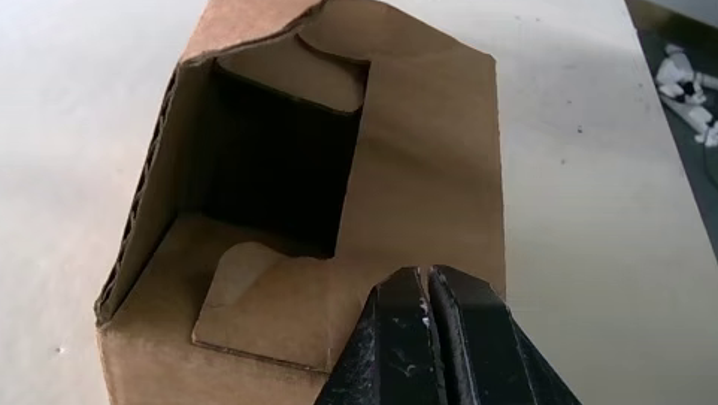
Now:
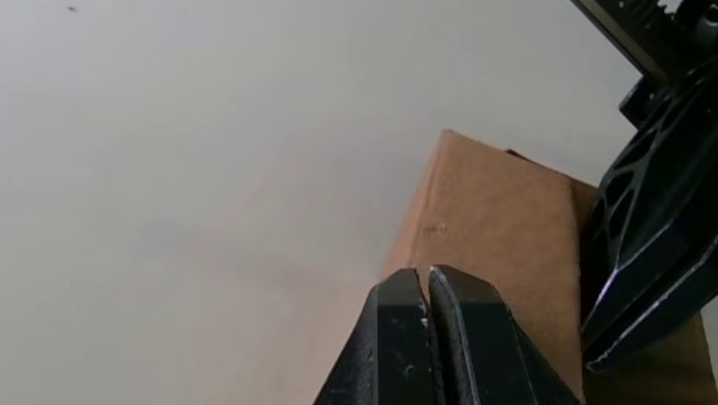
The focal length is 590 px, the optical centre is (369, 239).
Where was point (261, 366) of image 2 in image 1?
[96, 253]
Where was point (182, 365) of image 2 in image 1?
[11, 259]
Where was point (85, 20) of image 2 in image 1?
out of view
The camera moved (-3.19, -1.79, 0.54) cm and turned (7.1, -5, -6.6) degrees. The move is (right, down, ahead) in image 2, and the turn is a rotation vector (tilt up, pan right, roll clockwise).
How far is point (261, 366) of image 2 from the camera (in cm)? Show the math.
Match in image 1: (96, 253)
Lens distortion: small
With the camera's turn undone = (96, 253) rotated by (-7.1, 5, 6.6) degrees = (151, 297)
Disparity in x = 151 − 261 = -110 px
Pixels from centre = 151 − 369 = -218 px
Depth = (focal length × move right − pixels from centre × move ahead) ÷ disparity = (590 × (-3.19) − (-218) × 0.54) ÷ (-110) = (-1882.1 − (-117.72)) ÷ (-110) = -1764.38 ÷ (-110) = 16.0 cm
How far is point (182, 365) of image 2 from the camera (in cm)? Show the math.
Match in image 1: (11, 259)
Lens distortion: small
With the camera's turn undone = (11, 259) rotated by (-7.1, 5, 6.6) degrees = (72, 293)
Disparity in x = 72 − 182 = -110 px
Pixels from centre = 72 − 369 = -297 px
Depth = (focal length × move right − pixels from centre × move ahead) ÷ disparity = (590 × (-3.19) − (-297) × 0.54) ÷ (-110) = (-1882.1 − (-160.38)) ÷ (-110) = -1721.72 ÷ (-110) = 15.7 cm
